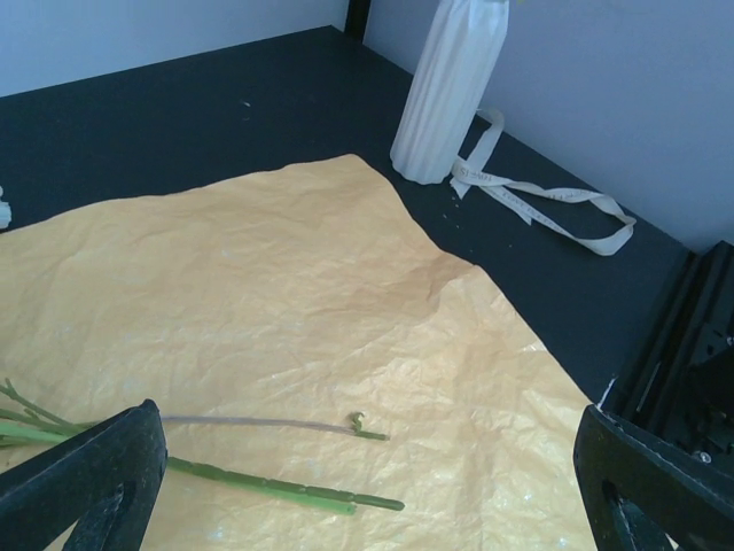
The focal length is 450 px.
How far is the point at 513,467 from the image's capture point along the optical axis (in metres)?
0.360

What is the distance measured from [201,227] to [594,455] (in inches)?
16.75

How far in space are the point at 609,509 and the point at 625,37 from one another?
708 mm

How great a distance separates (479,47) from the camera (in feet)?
1.469

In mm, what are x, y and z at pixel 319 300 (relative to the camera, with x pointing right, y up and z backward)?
(-47, -20, -426)

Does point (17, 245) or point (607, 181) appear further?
point (607, 181)

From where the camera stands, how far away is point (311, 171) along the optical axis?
1.784 ft

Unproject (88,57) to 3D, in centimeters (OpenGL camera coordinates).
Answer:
(-35.1, 27.5, -55.6)

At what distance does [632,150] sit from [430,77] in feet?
1.231

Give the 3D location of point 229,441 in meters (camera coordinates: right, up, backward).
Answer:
(-0.102, -0.119, -0.328)

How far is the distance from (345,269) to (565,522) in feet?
0.946

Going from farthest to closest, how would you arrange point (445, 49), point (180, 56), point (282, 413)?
point (180, 56) > point (445, 49) > point (282, 413)

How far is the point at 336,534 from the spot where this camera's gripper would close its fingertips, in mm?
255

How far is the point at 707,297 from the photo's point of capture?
55.6cm

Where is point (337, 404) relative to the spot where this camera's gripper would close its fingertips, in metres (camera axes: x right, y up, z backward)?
(-0.026, -0.069, -0.269)

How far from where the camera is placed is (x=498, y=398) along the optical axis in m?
0.395

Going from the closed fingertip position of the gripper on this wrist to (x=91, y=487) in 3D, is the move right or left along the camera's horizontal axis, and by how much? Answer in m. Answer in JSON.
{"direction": "left", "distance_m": 0.046}

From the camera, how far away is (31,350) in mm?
337

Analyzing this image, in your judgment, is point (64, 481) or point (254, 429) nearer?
point (64, 481)

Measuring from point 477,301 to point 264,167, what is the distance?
291mm

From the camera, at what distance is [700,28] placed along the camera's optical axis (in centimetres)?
55.3

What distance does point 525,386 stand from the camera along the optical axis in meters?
0.406

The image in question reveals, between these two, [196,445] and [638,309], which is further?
[638,309]

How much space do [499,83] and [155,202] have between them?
1.891 feet

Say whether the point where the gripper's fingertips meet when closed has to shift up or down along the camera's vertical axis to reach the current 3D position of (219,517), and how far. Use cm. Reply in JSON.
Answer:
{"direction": "down", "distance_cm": 12.4}

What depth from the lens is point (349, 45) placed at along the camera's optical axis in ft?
2.603

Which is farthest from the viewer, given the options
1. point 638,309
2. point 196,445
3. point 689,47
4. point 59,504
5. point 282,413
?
point 689,47
